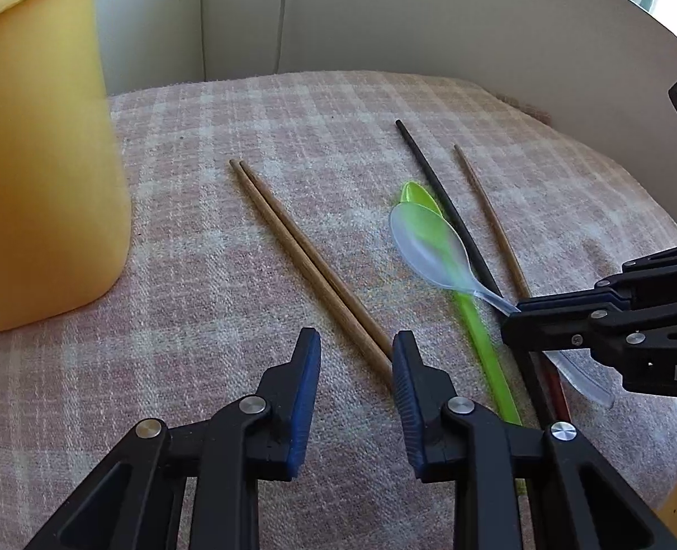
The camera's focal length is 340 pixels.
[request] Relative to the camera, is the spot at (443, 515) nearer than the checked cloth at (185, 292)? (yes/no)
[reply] yes
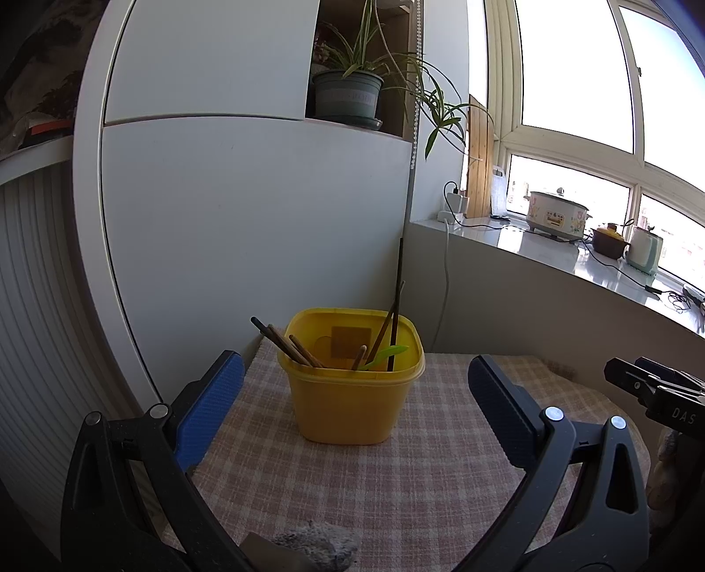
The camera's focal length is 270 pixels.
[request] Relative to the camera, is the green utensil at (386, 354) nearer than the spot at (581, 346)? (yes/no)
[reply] yes
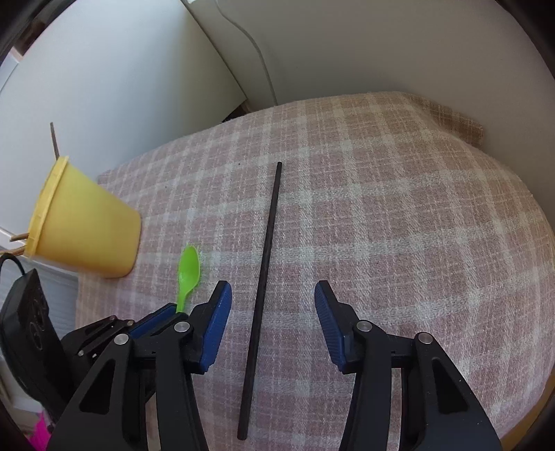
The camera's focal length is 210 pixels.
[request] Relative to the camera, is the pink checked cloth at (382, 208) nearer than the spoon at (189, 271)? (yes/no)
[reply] yes
